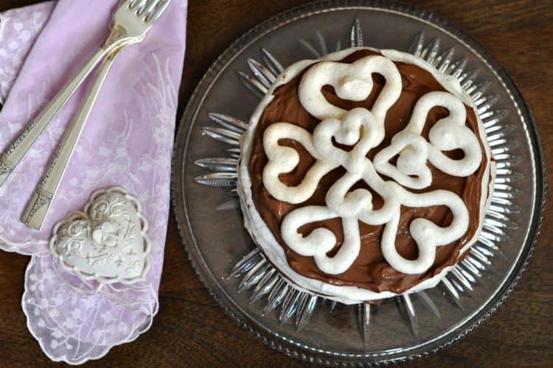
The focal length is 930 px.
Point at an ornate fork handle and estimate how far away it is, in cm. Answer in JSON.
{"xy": [64, 153], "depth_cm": 66.9}
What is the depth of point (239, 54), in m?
0.679
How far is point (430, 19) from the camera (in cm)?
67.8
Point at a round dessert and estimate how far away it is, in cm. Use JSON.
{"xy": [364, 174], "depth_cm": 59.0}
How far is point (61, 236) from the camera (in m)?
0.667
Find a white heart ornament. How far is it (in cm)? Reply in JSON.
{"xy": [105, 239], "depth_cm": 65.8}
